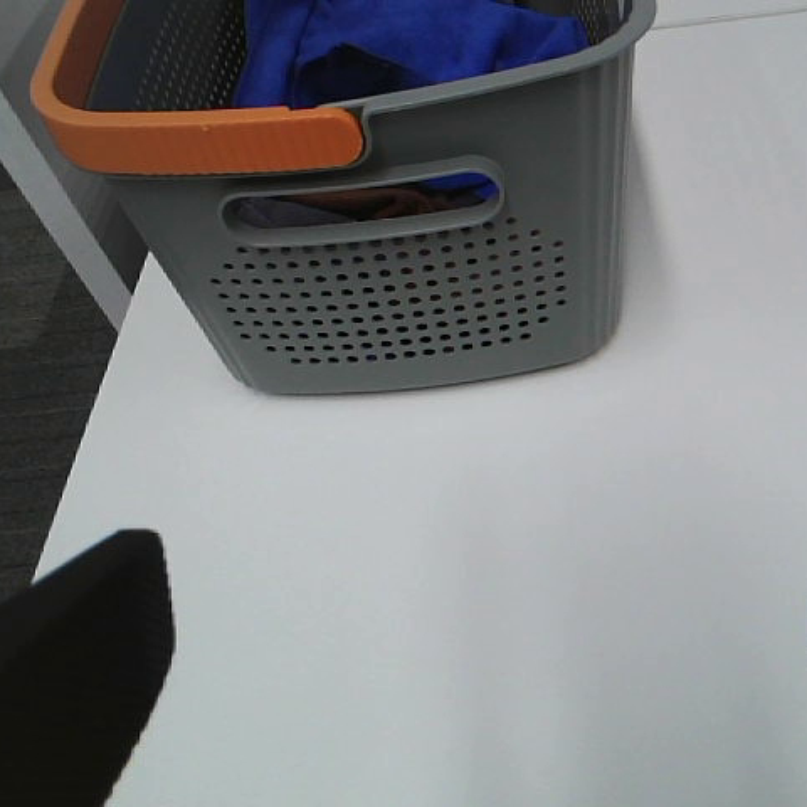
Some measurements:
The Euclidean distance from the gripper fingertips to the matt perforated plastic basket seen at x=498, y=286 is 29.2 centimeters.
The gripper's vertical error to the blue towel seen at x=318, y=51, expressed in its own frame, is 7.2 centimeters up.
In camera coordinates, the blue towel has a depth of 45.6 centimeters.
